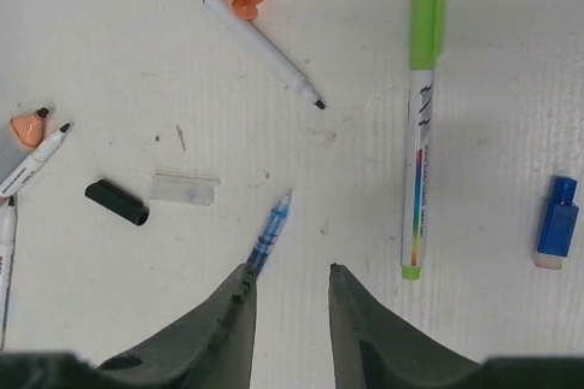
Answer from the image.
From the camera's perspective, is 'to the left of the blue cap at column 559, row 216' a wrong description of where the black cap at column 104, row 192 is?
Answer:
no
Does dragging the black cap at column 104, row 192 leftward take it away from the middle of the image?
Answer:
yes
